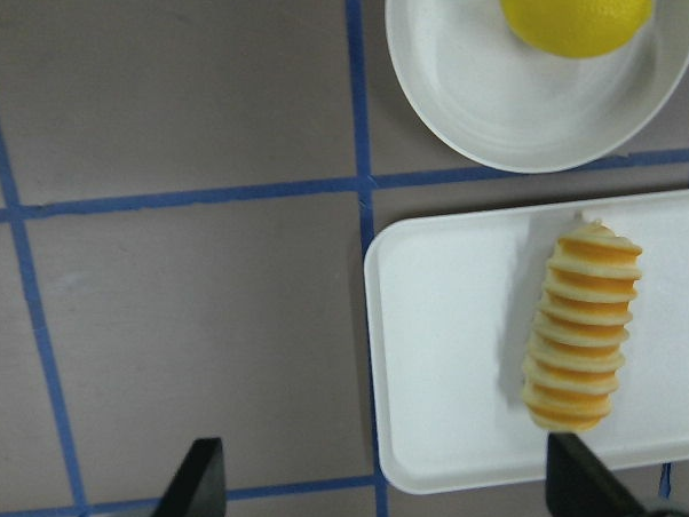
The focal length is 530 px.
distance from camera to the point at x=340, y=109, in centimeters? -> Maybe 35.6 centimeters.
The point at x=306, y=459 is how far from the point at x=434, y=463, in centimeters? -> Just about 10.3 centimeters.
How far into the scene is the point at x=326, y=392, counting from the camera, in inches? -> The depth is 16.1 inches.
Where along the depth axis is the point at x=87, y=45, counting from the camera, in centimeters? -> 33.6 centimeters from the camera.
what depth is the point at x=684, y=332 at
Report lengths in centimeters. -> Estimated at 41.2 centimeters.
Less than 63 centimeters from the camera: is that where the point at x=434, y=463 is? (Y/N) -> Y
